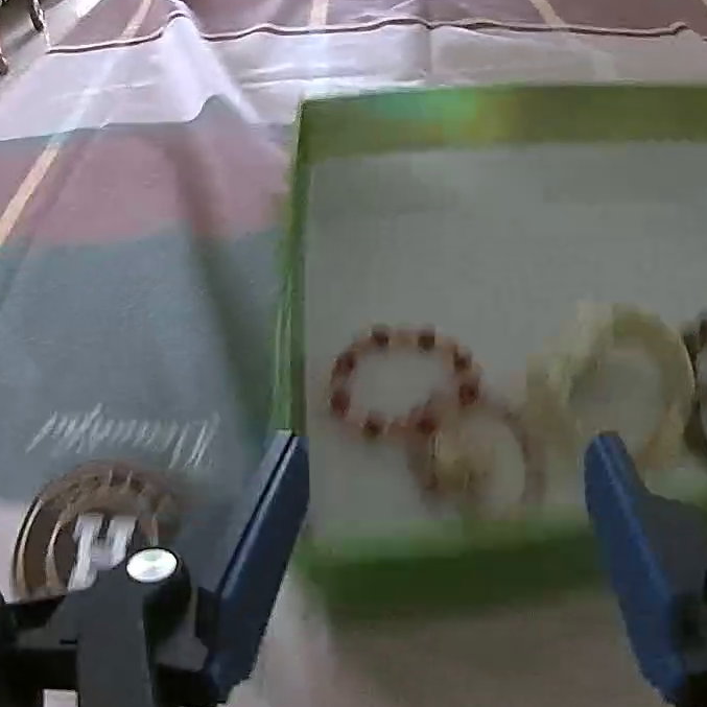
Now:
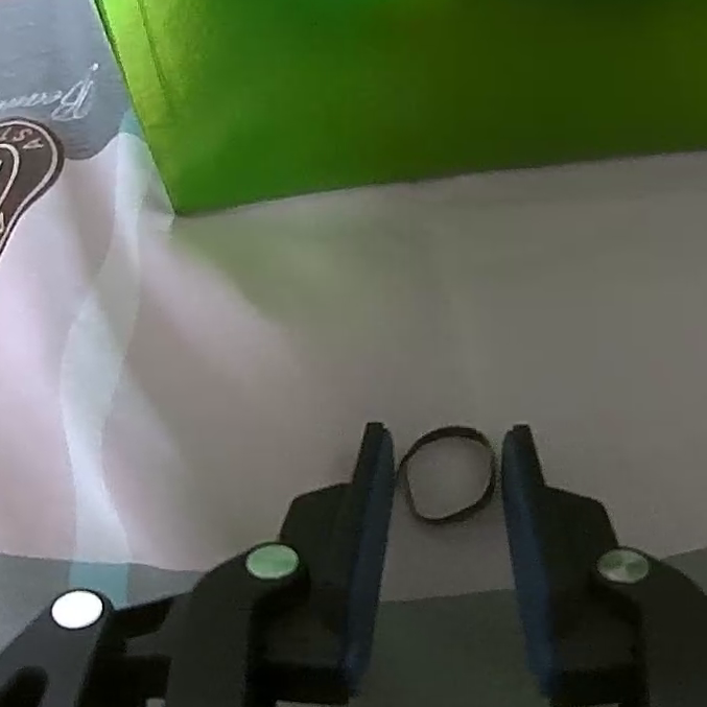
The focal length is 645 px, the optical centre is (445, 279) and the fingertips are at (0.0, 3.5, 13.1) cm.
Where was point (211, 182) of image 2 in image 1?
[361, 596]
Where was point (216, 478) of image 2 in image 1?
out of view
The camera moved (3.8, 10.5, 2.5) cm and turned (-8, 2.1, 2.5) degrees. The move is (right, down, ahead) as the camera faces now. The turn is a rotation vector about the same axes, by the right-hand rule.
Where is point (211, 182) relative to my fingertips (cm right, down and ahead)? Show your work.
Match in image 1: (361, 596)
Lens distortion: too large to triangulate
Depth ≈ 16.3 cm
Right of the camera ≈ -6.2 cm
Down from the camera ≈ -2.6 cm
From the fingertips = (right, down, depth) - fingertips = (-6.2, -2.6, 16.3) - (0.0, 3.5, 13.1) = (-6.2, -6.1, 3.2) cm
Would the fingertips close on that exact spot? no
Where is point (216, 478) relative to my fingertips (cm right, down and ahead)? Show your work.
Match in image 1: out of view, so can't triangulate
Depth ≈ 12.7 cm
Right of the camera ≈ -4.9 cm
Down from the camera ≈ 4.3 cm
From the fingertips = (right, down, depth) - fingertips = (-4.9, 4.3, 12.7) - (0.0, 3.5, 13.1) = (-4.9, 0.8, -0.4) cm
Would the fingertips close on that exact spot? maybe
